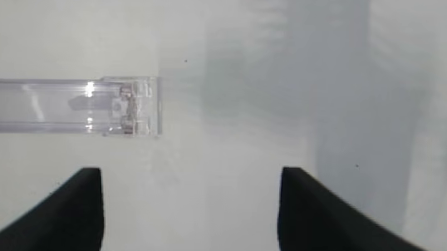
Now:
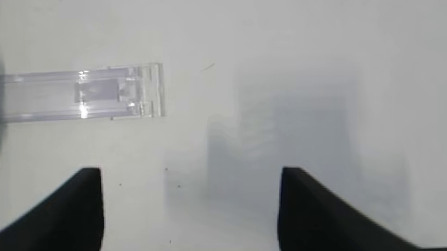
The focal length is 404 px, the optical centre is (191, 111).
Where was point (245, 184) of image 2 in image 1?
out of view
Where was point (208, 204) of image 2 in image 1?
out of view
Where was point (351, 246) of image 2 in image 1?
on the gripper
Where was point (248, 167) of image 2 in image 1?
out of view
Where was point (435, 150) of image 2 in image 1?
out of view
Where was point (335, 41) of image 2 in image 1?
hidden
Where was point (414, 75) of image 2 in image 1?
out of view
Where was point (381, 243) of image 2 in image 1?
on the gripper
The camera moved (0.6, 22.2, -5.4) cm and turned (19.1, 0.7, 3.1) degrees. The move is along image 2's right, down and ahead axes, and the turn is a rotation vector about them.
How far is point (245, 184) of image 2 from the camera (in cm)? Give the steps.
Same point in image 1: out of view, so can't triangulate
Estimated depth: about 28.6 cm
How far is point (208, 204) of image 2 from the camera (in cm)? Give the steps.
Same point in image 1: out of view, so can't triangulate
Estimated depth: about 28.5 cm
